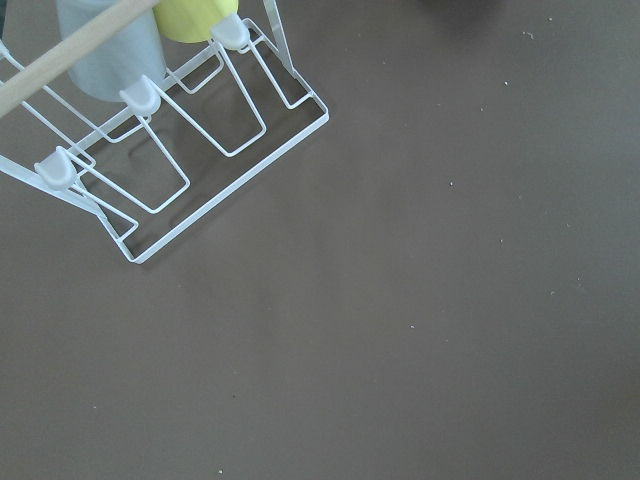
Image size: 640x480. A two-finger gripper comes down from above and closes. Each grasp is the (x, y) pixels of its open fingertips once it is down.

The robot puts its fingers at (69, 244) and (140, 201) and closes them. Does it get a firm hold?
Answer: No

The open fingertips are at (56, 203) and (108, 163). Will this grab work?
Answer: Yes

